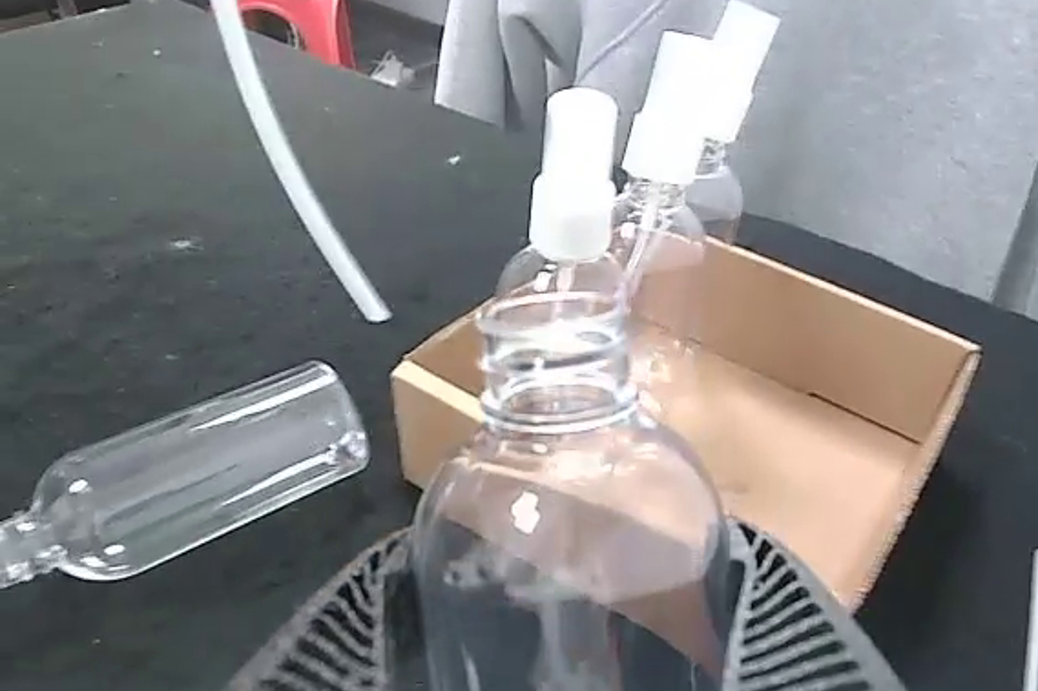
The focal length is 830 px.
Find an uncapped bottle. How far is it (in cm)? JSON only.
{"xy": [185, 465], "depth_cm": 26.6}
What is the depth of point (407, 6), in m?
2.047
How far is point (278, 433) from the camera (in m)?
0.281
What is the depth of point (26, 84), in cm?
50.4
